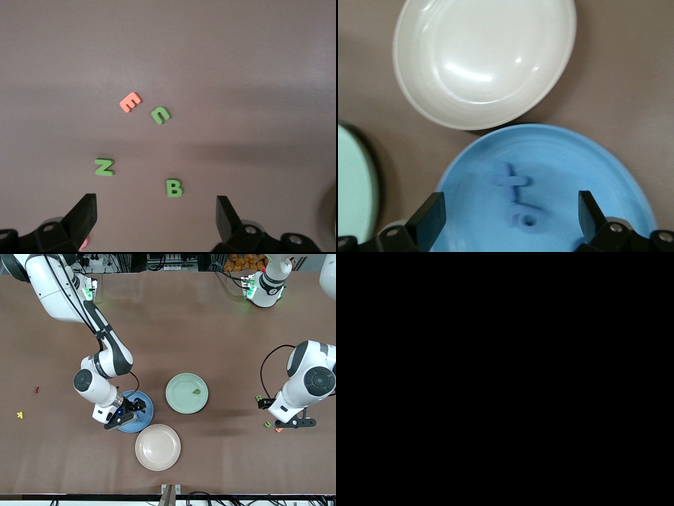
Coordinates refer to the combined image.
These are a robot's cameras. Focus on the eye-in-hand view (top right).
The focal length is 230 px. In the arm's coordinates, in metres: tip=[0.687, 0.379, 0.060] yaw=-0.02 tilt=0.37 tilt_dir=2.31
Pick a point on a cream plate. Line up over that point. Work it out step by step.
Cream plate: at (485, 46)
Where the gripper would land: (530, 182)
Gap right in the picture: about -0.049 m
Gap up in the picture: about 0.146 m
Picture right, in the arm's axes = (cos(yaw), sin(yaw)) = (cos(-0.02), sin(-0.02)) = (1.000, -0.020)
Picture up, in the arm's axes = (-sin(yaw), cos(yaw)) = (0.020, 1.000)
Move = gap right * picture right + gap up * picture up = -0.049 * (1.000, -0.020) + 0.146 * (0.020, 1.000) = (-0.046, 0.147) m
Goal = tip + move = (0.687, 0.379) + (-0.046, 0.147) = (0.641, 0.526) m
Distance to move = sqrt((-0.046)^2 + 0.147^2) = 0.154 m
Lined up to begin with (within 0.02 m)? 0.154 >= 0.02, so no
